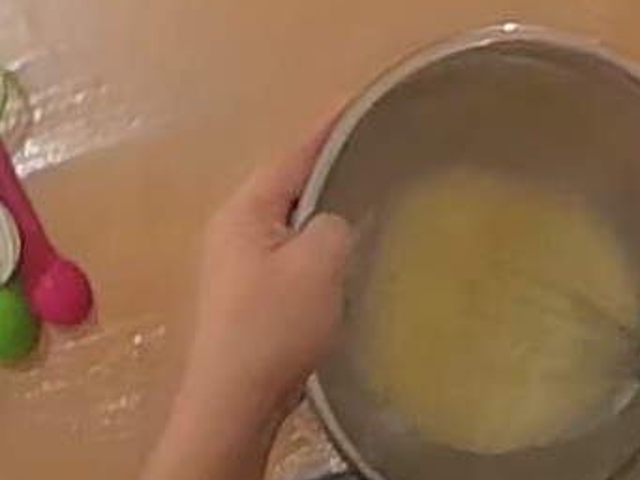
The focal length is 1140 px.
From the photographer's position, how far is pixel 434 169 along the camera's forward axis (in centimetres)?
62.4

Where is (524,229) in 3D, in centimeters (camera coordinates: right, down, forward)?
(11.0, -0.5, 61.6)

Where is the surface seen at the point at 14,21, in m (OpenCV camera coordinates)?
(-0.182, -0.129, 0.698)

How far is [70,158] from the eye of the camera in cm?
69.1

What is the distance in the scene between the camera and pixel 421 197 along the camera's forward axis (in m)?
0.624

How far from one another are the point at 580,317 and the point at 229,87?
26.6 cm

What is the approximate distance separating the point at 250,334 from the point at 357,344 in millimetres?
176

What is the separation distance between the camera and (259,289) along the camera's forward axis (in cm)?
45.3

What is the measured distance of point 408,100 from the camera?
2.030 feet

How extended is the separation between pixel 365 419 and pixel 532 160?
6.47 inches

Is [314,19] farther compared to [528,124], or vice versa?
[314,19]

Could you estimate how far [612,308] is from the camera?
0.598 meters

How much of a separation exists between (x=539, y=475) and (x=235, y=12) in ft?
1.124

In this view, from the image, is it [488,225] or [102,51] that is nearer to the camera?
[488,225]

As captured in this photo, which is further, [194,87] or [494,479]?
[194,87]

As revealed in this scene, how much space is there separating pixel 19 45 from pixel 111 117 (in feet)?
0.221

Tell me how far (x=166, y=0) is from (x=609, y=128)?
28.3 cm

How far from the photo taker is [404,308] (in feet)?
2.041

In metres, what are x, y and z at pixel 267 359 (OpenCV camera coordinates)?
(-0.021, 0.048, 0.453)

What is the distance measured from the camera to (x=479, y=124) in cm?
61.4

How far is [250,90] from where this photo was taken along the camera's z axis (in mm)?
726
